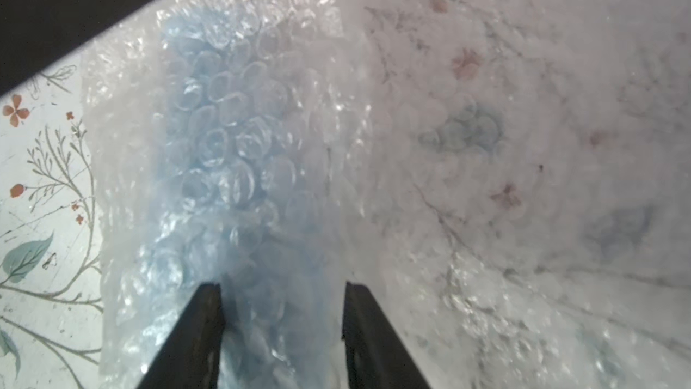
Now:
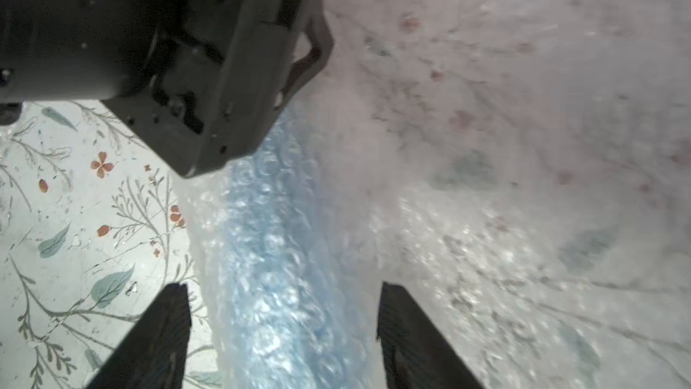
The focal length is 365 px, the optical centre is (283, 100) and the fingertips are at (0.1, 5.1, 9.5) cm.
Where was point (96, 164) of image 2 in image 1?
[9, 109]
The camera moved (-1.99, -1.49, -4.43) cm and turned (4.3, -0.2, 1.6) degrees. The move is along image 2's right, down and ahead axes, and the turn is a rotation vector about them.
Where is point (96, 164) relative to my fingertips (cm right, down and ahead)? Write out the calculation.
Same point in image 1: (9, 109)
Lens distortion: small
With the camera's turn undone = (9, 109) rotated by (-4.3, 0.2, -1.6) degrees = (10, 144)
Disparity in x = 10 - 96 = -86 px
Pixels from centre = 10 - 283 = -273 px
Depth = (focal length * move right - pixels from centre * move ahead) / disparity = (365 * (-1.99) - (-273) * (-4.43)) / (-86) = (-726.35 - 1209.39) / (-86) = -1935.74 / (-86) = 22.5 cm
Right of the camera: about -11.5 cm
Down from the camera: about 3.7 cm
From the fingertips = (right, down, depth) - fingertips = (-11.5, 3.7, 22.5) - (0.1, 5.1, 9.5) = (-11.6, -1.4, 13.0) cm
Between the fingers? no
